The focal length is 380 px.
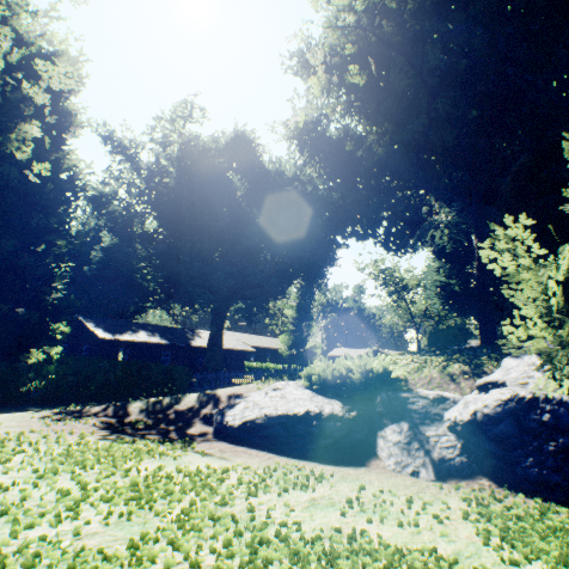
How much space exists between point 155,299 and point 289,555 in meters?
39.5

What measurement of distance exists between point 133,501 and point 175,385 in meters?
21.2

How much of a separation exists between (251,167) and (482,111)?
20.5 metres

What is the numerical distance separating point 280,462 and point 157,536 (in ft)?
12.4

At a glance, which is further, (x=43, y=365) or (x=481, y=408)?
(x=43, y=365)

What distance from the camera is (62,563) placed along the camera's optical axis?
12.6ft

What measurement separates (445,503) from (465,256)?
33.5m

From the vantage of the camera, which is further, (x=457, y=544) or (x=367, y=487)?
(x=367, y=487)

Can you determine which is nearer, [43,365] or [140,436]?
[140,436]

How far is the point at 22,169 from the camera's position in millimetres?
23276

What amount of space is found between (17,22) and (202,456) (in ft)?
92.7

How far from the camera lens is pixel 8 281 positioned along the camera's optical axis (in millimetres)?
23183

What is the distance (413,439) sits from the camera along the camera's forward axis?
25.5 feet

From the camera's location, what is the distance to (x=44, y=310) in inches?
1052

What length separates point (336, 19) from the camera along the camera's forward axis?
29027 millimetres

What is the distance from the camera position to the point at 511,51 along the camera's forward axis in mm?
18418

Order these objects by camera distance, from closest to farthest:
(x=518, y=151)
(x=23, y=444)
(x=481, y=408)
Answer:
(x=481, y=408)
(x=23, y=444)
(x=518, y=151)

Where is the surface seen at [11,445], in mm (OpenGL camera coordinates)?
(-5290, -3116, -7947)

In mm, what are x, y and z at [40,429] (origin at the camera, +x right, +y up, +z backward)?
(-5654, -3361, -9438)

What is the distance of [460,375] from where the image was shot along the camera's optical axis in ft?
33.0

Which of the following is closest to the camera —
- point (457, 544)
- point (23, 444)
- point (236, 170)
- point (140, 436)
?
point (457, 544)

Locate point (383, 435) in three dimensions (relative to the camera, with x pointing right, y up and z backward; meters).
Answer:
(2.16, -3.26, -8.26)

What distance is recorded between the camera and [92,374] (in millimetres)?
21186
